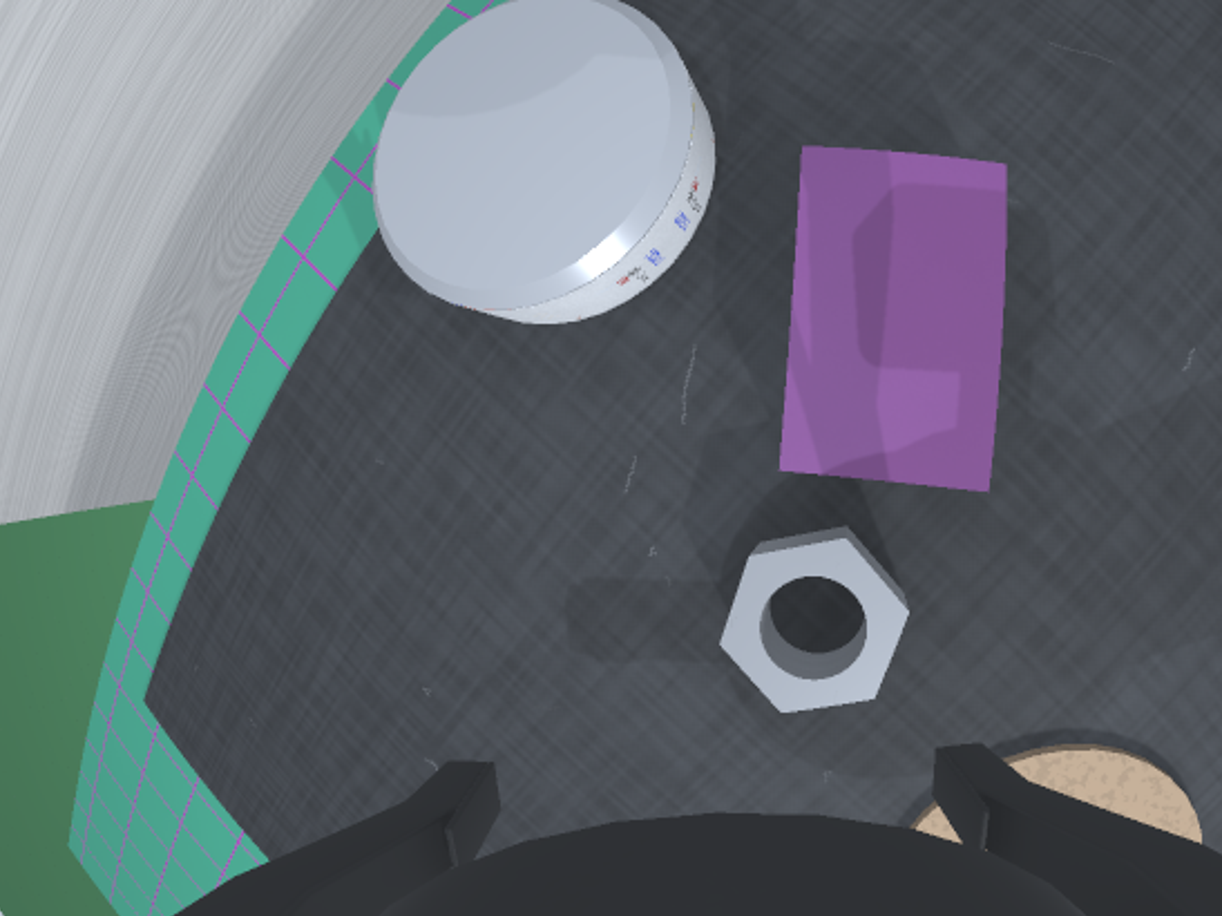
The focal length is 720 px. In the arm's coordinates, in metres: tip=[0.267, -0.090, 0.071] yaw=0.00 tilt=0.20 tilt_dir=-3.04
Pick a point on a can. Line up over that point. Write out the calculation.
Can: at (543, 161)
Going straight down, the gripper lands at: (764, 664)
Error right in the picture ≈ -0.041 m
Error up in the picture ≈ 0.124 m
Picture right, in the arm's axes = (cos(yaw), sin(yaw)) = (cos(0.00), sin(0.00)) = (1.000, 0.000)
Picture up, in the arm's axes = (-sin(yaw), cos(yaw)) = (0.000, 1.000)
Move = error right · picture right + error up · picture up = -0.041 · (1.000, 0.000) + 0.124 · (0.000, 1.000) = (-0.041, 0.124) m
Target = tip + move = (0.267, -0.090) + (-0.041, 0.124) = (0.226, 0.034) m
Distance to move = √((-0.041)² + 0.124²) = 0.131 m
Already lined up (within 0.02 m)? 0.131 ≥ 0.02, so no
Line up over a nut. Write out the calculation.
Nut: at (796, 666)
Going straight down, the gripper lands at: (764, 664)
Error right in the picture ≈ 0.010 m
Error up in the picture ≈ 0.004 m
Picture right, in the arm's axes = (cos(yaw), sin(yaw)) = (cos(0.00), sin(0.00)) = (1.000, 0.000)
Picture up, in the arm's axes = (-sin(yaw), cos(yaw)) = (0.000, 1.000)
Move = error right · picture right + error up · picture up = 0.010 · (1.000, 0.000) + 0.004 · (0.000, 1.000) = (0.010, 0.004) m
Target = tip + move = (0.267, -0.090) + (0.010, 0.004) = (0.277, -0.086) m
Distance to move = √(0.010² + 0.004²) = 0.011 m
Already lined up (within 0.02 m)? 0.011 < 0.02, so yes
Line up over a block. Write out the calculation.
Block: at (896, 318)
Going straight down, the gripper lands at: (764, 664)
Error right in the picture ≈ 0.033 m
Error up in the picture ≈ 0.083 m
Picture right, in the arm's axes = (cos(yaw), sin(yaw)) = (cos(0.00), sin(0.00)) = (1.000, 0.000)
Picture up, in the arm's axes = (-sin(yaw), cos(yaw)) = (0.000, 1.000)
Move = error right · picture right + error up · picture up = 0.033 · (1.000, 0.000) + 0.083 · (0.000, 1.000) = (0.033, 0.083) m
Target = tip + move = (0.267, -0.090) + (0.033, 0.083) = (0.300, -0.007) m
Distance to move = √(0.033² + 0.083²) = 0.089 m
Already lined up (within 0.02 m)? 0.089 ≥ 0.02, so no
